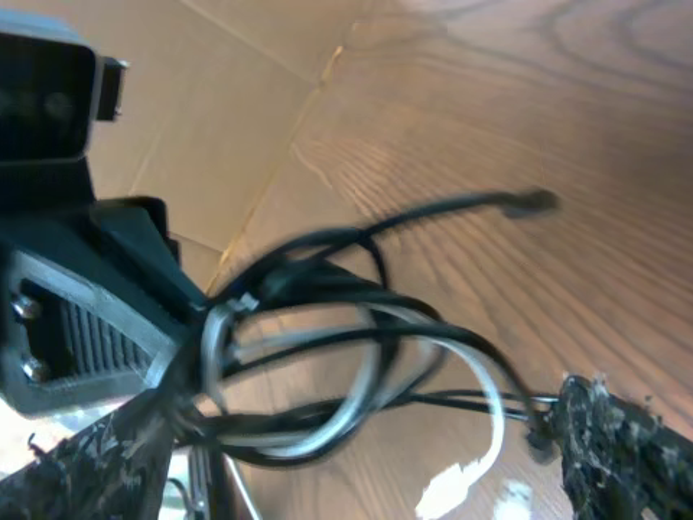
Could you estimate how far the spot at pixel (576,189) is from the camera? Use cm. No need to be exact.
33cm

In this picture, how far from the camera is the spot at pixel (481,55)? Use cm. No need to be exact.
49cm

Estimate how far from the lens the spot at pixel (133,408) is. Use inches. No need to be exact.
3in

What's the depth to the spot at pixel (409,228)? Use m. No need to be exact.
0.48m

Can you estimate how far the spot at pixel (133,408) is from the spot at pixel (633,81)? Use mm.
375mm

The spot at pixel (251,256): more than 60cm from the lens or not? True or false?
true

